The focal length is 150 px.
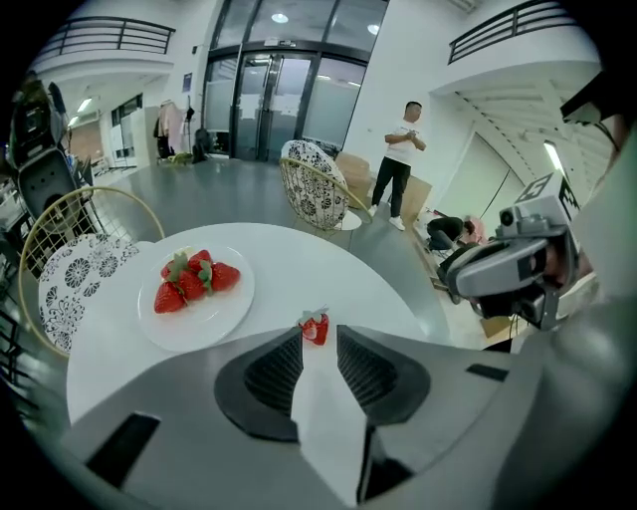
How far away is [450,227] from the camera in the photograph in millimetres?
2026

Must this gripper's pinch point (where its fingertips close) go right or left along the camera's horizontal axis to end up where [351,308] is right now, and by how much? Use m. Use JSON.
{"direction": "right", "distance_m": 0.035}

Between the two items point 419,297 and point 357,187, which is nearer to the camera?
point 419,297

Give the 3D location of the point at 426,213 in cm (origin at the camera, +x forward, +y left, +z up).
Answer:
(296.2, -242.4, 91.0)

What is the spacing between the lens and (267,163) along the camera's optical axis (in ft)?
10.275

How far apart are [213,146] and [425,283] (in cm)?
486.1

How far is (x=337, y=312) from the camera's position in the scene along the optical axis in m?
0.186

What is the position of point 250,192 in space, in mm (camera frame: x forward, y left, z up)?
(1942, 991, 864)

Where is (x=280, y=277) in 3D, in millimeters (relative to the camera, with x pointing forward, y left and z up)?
(204, 56, -33)

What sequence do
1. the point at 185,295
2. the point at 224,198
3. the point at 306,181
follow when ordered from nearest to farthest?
the point at 185,295 → the point at 306,181 → the point at 224,198

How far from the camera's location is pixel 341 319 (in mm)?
179

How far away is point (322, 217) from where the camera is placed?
0.634 metres

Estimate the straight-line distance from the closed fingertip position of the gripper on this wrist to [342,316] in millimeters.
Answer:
80

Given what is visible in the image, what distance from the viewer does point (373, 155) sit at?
2519 millimetres

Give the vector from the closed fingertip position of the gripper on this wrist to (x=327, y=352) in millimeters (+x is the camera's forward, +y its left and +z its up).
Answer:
(36, 0, -53)

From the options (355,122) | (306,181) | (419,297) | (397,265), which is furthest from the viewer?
(355,122)

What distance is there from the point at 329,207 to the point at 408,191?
3101 mm

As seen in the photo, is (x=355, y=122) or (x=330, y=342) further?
(x=355, y=122)

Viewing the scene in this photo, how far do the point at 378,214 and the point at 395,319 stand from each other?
8.029ft

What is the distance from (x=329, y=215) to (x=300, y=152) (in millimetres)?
264

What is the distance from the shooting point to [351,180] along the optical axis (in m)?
1.970

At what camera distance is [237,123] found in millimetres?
2464

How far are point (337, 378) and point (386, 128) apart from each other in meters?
3.369

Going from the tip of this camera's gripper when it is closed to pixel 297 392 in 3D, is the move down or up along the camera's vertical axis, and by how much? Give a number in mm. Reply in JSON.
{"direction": "down", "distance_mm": 77}

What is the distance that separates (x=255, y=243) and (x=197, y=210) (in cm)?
181.8

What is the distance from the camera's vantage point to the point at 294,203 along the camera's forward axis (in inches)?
28.36

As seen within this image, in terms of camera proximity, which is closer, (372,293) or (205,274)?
(205,274)
